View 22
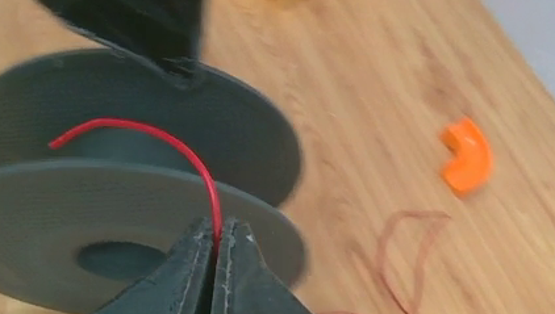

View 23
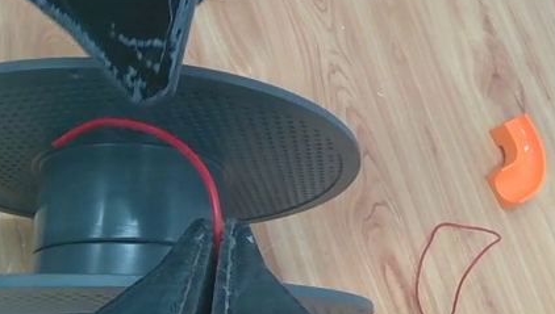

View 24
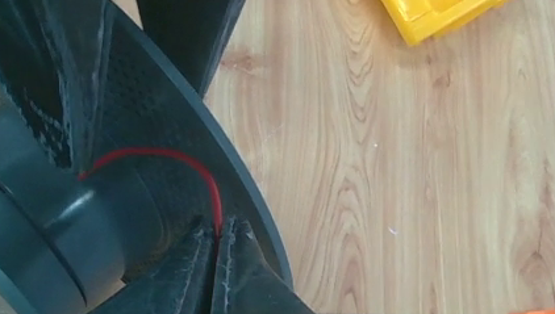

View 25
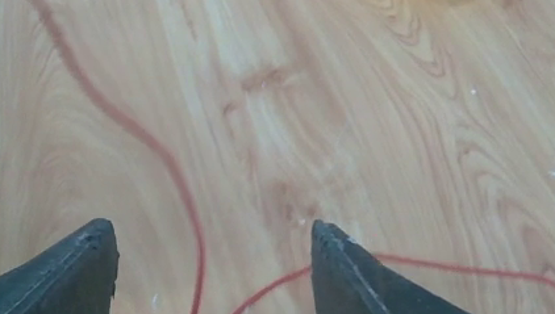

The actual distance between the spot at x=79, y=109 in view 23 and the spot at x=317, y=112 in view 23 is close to 3 inches.
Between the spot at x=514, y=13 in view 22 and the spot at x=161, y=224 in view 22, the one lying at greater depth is the spot at x=514, y=13 in view 22.
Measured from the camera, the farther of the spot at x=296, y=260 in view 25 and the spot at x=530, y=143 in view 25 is the spot at x=530, y=143 in view 25.
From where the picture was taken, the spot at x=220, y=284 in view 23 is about 4 inches away.
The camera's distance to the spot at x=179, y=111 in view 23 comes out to 7 inches.
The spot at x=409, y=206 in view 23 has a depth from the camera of 17 inches.
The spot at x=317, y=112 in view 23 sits 8 inches from the camera.
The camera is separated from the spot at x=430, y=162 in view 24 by 17 inches.
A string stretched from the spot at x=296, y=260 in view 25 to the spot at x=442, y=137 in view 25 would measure 4 inches.
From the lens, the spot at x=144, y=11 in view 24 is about 6 inches away.
